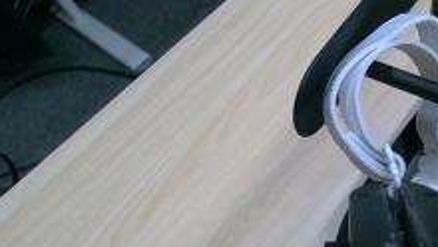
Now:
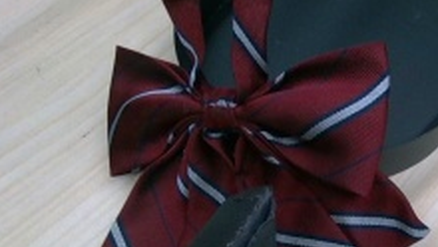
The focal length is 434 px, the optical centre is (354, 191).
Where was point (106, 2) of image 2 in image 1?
[258, 225]
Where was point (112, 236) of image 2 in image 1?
out of view
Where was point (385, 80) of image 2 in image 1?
out of view
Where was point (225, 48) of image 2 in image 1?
out of view
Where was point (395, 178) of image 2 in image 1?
out of view
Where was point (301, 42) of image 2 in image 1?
out of view
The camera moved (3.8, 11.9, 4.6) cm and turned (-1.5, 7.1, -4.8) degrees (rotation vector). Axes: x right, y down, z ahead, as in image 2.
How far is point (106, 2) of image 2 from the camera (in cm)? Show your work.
Same point in image 1: (258, 225)
Lens distortion: small
Corrected for the turn = (258, 225) rotated by (1.5, -7.1, 4.8) degrees = (198, 204)
Parallax in y = 204 - 2 = 202 px
Pixels from centre = 204 - 191 = 13 px
Depth = (focal length × move down - pixels from centre × move ahead) / parallax = (434 × 11.9 - 13 × 4.6) / 202 = (5164.6 - 59.8) / 202 = 5104.8 / 202 = 25.3 cm
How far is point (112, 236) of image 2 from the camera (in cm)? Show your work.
Same point in image 1: out of view, so can't triangulate
Estimated depth ≈ 18.3 cm
